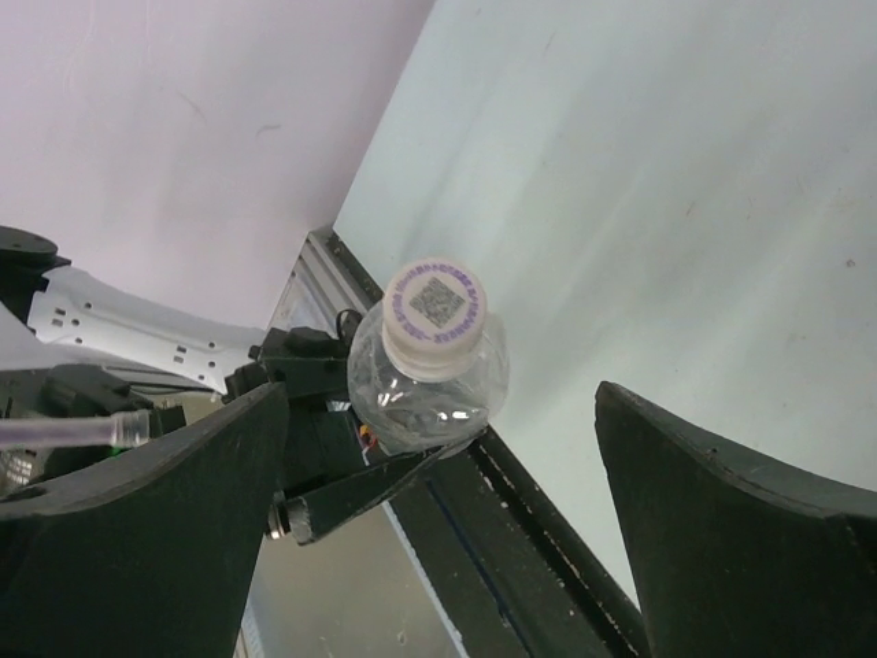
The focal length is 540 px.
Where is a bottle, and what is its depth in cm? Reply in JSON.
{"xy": [428, 363], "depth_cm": 16.1}
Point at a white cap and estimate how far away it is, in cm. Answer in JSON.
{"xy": [433, 300], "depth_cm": 15.3}
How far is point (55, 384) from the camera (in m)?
0.299
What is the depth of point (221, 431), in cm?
10.5
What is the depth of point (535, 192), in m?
0.486
